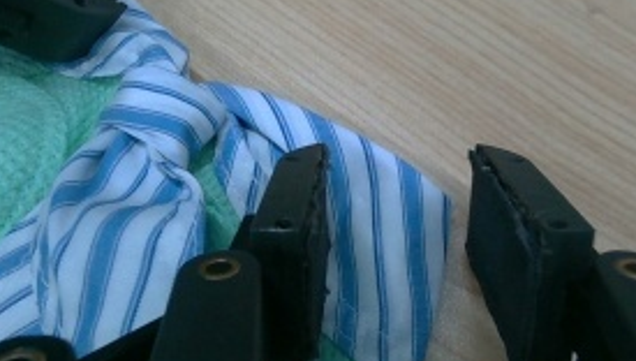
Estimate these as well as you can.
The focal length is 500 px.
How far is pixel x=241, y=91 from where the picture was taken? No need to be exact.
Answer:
13 centimeters
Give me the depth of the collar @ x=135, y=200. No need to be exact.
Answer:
10 centimeters
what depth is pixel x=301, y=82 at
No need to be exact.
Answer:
13 centimeters
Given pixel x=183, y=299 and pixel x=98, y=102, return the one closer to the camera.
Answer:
pixel x=183, y=299
